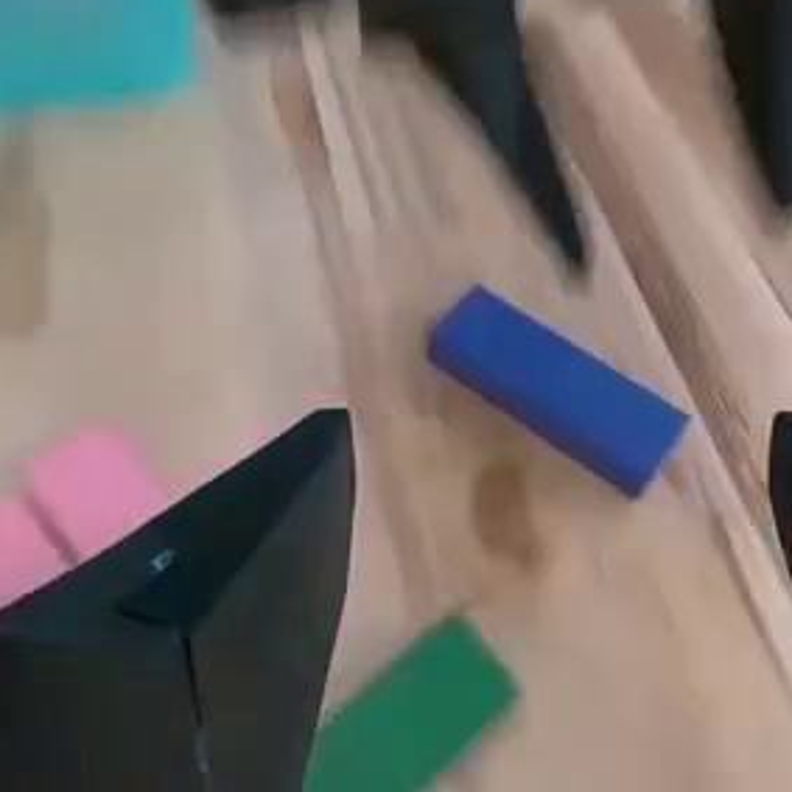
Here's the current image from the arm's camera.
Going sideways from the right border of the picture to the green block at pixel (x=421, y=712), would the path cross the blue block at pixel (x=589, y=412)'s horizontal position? yes
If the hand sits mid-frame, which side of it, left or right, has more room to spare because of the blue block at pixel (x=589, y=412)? left
